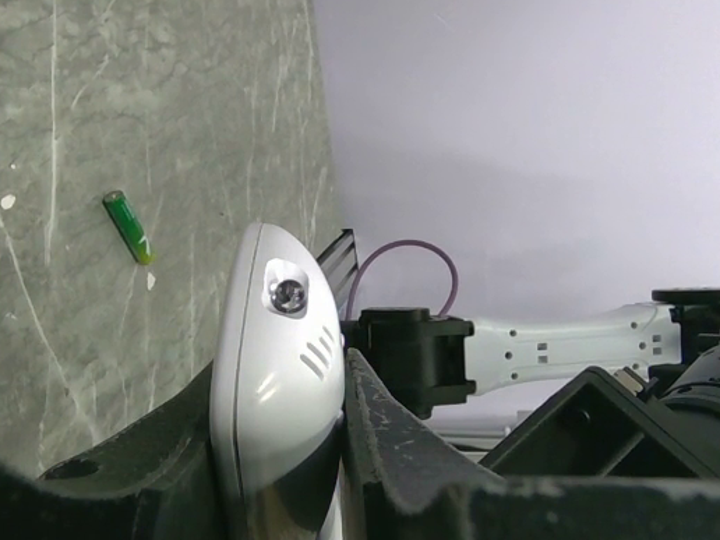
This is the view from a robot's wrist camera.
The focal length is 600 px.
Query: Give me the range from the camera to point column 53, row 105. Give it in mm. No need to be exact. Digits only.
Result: 265
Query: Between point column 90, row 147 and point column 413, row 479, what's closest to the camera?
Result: point column 413, row 479
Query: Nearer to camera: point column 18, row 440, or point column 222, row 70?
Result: point column 18, row 440
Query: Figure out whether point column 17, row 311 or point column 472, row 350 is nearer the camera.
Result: point column 17, row 311
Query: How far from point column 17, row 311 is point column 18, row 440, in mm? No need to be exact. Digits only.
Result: 52
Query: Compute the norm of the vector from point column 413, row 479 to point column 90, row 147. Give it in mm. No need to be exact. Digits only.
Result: 270
